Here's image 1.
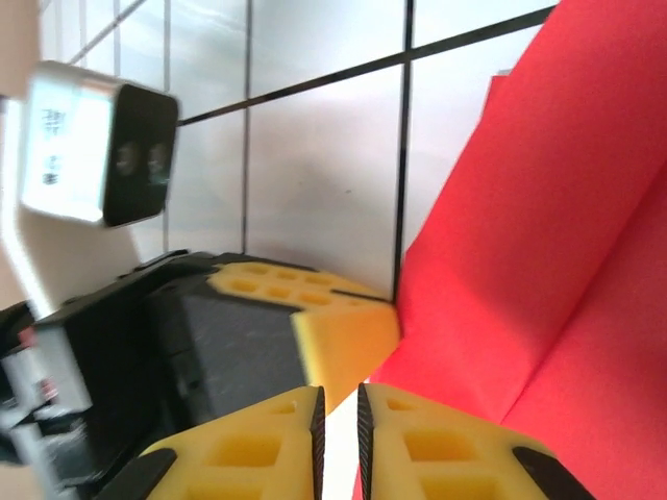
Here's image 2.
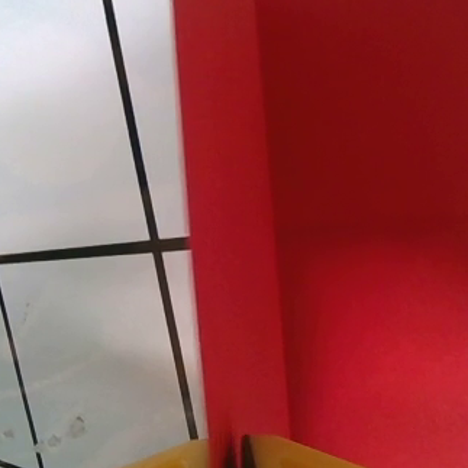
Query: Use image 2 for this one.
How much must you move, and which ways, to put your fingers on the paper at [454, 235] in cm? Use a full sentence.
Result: Expressed in the hand's own frame, the displacement to the paper at [454, 235] is 4.2 cm to the right, 2.7 cm up and 3.2 cm forward.
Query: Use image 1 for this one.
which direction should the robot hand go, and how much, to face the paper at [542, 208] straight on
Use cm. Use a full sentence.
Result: Pointing the fingers straight at the paper at [542, 208] calls for a shift of 5.5 cm to the right and 3.4 cm up.
